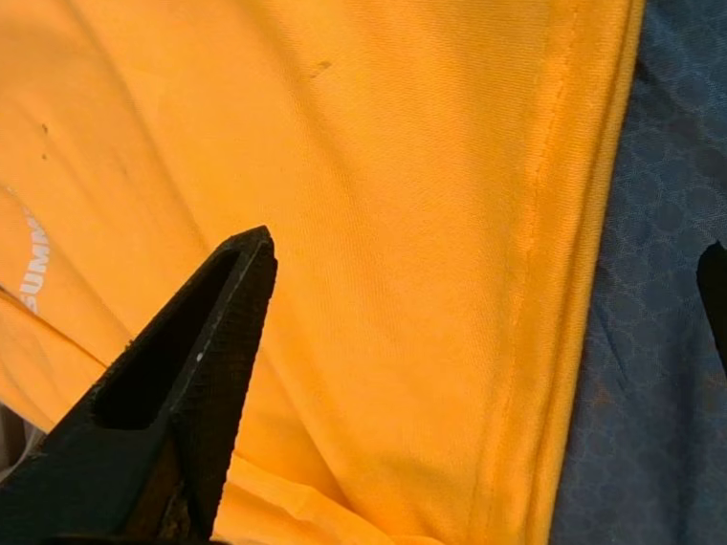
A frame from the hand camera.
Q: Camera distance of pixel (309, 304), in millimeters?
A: 195 mm.
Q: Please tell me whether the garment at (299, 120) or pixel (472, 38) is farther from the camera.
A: The garment at (299, 120).
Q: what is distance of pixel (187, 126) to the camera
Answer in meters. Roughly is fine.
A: 0.21 m.
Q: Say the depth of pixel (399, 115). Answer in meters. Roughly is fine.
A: 0.16 m.
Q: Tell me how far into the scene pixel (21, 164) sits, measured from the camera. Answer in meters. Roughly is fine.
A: 0.27 m.
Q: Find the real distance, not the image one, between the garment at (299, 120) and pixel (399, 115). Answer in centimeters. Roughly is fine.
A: 3 cm.
